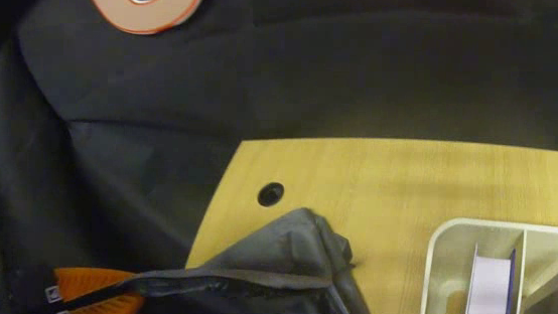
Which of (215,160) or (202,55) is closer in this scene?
(202,55)

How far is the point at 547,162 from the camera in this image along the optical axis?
424 mm

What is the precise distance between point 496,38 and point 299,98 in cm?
31.6

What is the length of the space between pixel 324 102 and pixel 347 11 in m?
0.20

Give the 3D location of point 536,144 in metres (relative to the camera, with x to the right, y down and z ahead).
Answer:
(0.441, -0.051, 0.441)

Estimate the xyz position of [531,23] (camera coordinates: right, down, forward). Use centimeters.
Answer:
(25.1, -20.1, 26.1)

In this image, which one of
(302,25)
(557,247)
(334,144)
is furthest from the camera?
(334,144)

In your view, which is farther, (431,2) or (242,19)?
(242,19)

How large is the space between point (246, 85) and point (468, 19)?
0.34 meters

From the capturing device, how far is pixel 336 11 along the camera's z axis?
1.200ft

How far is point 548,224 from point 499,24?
13.94 inches

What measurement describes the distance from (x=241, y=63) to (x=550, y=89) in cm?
45.1

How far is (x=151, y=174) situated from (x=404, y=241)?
67.3cm

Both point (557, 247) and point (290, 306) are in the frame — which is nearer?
point (557, 247)

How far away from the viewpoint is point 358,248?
0.47 metres

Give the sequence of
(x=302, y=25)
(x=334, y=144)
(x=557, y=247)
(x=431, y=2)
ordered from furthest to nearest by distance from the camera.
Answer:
(x=334, y=144)
(x=302, y=25)
(x=431, y=2)
(x=557, y=247)

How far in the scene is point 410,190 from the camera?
505 mm

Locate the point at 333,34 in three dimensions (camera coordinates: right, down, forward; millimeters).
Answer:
(54, -187, 405)

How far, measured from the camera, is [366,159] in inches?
23.26

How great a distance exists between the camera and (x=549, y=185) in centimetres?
39.5

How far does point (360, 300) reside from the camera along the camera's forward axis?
0.39 metres

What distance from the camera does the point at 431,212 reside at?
45.9 centimetres

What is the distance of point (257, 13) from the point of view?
39.4 cm
